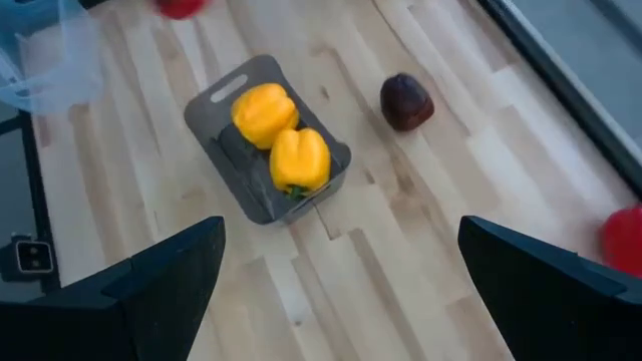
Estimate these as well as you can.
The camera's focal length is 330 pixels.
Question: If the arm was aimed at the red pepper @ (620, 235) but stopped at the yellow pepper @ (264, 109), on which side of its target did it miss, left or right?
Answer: left

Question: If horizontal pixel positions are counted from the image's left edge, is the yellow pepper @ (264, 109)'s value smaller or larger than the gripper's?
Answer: smaller

